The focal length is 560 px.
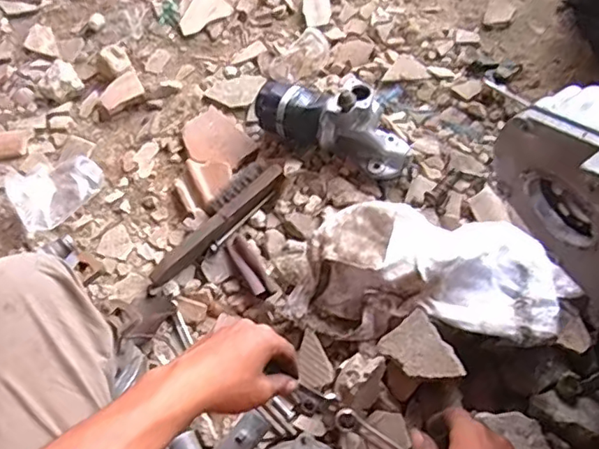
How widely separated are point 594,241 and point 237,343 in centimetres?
30.2

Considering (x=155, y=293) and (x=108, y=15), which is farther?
(x=108, y=15)

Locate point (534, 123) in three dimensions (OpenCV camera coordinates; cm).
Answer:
(17.9, -7.7, 42.5)

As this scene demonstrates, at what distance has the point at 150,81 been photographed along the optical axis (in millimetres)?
911

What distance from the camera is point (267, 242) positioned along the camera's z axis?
769 mm

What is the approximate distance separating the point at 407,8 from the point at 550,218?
60.3cm

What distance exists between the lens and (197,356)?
46.2cm

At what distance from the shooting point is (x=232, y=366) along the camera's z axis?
45.8 cm

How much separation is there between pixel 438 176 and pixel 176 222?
38.6 cm

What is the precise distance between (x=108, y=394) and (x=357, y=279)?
0.350 metres

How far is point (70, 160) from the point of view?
84.0 cm

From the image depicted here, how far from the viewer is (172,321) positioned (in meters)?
0.741

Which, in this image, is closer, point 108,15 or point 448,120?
point 448,120

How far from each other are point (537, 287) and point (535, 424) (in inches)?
6.20

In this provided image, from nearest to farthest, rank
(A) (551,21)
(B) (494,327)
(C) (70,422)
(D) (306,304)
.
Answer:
(C) (70,422), (B) (494,327), (D) (306,304), (A) (551,21)

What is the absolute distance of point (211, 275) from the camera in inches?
30.08

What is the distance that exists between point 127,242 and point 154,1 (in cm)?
47.2

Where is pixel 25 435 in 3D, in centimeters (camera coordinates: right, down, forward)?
(-18.8, 14.5, 38.3)

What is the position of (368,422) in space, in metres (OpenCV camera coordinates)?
(0.083, 0.238, 0.669)

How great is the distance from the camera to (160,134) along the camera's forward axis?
868mm

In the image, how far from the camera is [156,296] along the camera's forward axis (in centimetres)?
74.5

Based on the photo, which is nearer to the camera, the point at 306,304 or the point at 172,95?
the point at 306,304

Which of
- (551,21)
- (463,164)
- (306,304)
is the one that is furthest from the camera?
(551,21)
